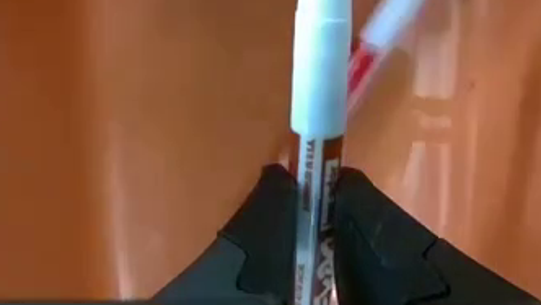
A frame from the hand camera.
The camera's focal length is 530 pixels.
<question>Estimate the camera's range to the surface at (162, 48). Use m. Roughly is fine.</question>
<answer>0.16 metres from the camera.</answer>
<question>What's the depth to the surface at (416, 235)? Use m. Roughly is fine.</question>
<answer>0.08 metres, roughly.</answer>
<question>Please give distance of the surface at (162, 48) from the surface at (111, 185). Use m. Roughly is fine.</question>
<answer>Estimated: 0.05 metres.</answer>
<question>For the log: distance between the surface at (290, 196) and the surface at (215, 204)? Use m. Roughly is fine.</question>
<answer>Roughly 0.08 metres in a straight line.</answer>
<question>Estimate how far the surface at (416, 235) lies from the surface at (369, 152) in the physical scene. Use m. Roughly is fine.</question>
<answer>My estimate is 0.09 metres.</answer>
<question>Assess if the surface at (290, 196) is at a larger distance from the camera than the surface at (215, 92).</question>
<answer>nope</answer>
